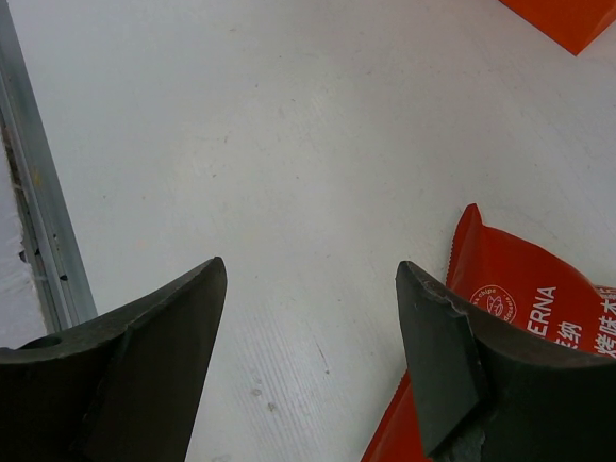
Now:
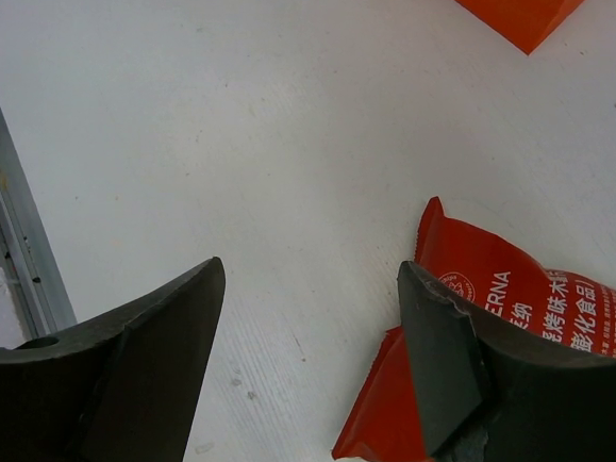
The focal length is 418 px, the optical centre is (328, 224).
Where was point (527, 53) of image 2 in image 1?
[574, 54]
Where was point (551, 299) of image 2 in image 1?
[604, 319]
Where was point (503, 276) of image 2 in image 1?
[548, 291]
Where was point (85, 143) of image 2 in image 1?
[115, 142]
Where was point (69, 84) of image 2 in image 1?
[103, 84]
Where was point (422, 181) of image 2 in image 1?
[459, 187]
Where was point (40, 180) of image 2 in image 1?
[71, 178]
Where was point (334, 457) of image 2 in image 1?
out of view
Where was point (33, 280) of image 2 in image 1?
[60, 278]
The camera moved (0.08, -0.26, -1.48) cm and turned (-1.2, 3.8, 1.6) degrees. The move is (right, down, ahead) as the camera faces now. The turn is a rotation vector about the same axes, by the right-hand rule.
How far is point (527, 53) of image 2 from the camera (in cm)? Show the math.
In image 1: (574, 54)
Lens distortion: small
Without the rotation = (574, 54) rotated by (1.2, -3.8, -1.6) degrees = (535, 44)
Parallax in y = 44 − 53 = -9 px, too small to triangulate
Estimated depth ≈ 35.8 cm
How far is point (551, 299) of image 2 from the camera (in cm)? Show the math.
In image 1: (604, 319)
Lens distortion: small
Without the rotation = (604, 319) rotated by (1.2, -3.8, -1.6) degrees = (567, 299)
Parallax in x = 567 − 551 = 16 px
Pixels from centre = 567 − 328 = 239 px
Depth = (focal length × move right − pixels from centre × move ahead) / parallax = (418 × 0.08 − 239 × (-1.48)) / 16 = (33.44 − (-353.72)) / 16 = 387.16 / 16 = 24.2 cm
